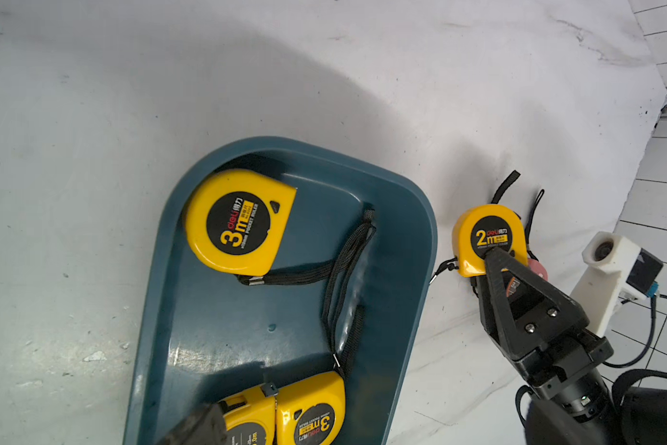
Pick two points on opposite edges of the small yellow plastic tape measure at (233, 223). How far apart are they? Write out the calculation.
True size ≈ 5.5 cm
Edges: (218, 270), (251, 171)
Apparent size = sqrt((251 - 218)^2 + (270 - 171)^2) = 104 px
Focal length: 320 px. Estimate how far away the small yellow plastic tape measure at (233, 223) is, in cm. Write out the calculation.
Depth = focal length * true size / apparent size = 320 * 5.5 / 104 = 16.9 cm
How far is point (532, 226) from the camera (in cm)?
42.4
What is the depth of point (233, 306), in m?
0.220
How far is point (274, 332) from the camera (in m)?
0.243
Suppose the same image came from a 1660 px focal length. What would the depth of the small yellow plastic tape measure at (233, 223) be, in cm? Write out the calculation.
Depth = focal length * true size / apparent size = 1660 * 5.5 / 104 = 87.8 cm
